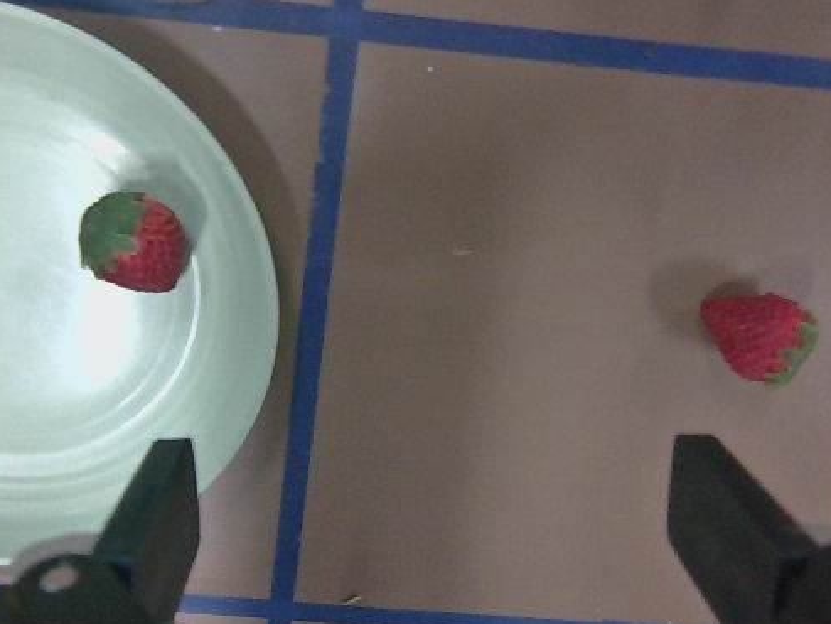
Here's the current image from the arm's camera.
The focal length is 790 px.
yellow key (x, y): No yellow key visible
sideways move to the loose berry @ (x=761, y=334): 11.8 centimetres right
